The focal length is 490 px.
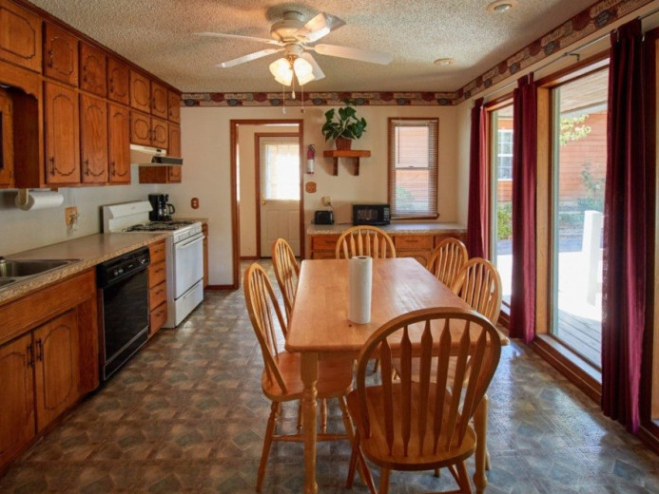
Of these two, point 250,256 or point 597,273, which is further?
point 250,256

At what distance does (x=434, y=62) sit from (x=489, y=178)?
4.18 feet

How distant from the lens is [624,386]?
8.11ft

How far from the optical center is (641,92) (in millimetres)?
2306

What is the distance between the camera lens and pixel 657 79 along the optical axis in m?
2.30

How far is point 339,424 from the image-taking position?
2.62m

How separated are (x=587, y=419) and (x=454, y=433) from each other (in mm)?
1418

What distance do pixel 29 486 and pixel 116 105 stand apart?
2.81 meters

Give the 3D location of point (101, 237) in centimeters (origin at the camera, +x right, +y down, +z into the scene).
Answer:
(-179, -7, 388)

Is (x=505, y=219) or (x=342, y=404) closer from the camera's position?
(x=342, y=404)

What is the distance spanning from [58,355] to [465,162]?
4.16 m

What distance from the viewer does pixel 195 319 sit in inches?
183

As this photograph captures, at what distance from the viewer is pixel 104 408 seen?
2.84 metres

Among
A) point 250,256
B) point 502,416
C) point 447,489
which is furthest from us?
point 250,256

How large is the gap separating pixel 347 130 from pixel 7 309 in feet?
12.5

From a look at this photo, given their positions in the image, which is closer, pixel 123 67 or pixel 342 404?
pixel 342 404

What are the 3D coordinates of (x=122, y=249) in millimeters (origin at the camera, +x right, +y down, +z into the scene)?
(-1377, 16, 3288)

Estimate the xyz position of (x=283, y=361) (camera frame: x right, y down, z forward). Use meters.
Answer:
(-0.22, 0.55, 2.37)

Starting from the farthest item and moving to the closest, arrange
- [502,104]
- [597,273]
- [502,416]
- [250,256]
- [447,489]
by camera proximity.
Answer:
[250,256]
[502,104]
[597,273]
[502,416]
[447,489]

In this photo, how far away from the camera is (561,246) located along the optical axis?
3643 mm

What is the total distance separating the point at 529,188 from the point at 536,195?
0.09 meters

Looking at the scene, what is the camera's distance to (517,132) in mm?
3675

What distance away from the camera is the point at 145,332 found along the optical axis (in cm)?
376
